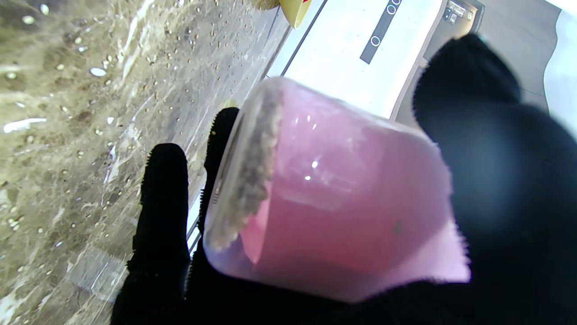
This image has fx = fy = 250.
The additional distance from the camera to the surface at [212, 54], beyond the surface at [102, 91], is 109 mm.
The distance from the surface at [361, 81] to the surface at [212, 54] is 545 mm.
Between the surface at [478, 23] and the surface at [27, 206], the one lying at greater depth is the surface at [478, 23].
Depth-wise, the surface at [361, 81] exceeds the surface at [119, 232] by 448 mm.
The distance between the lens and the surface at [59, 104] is 110 mm.
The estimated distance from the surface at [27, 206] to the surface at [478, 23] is 1120 mm.
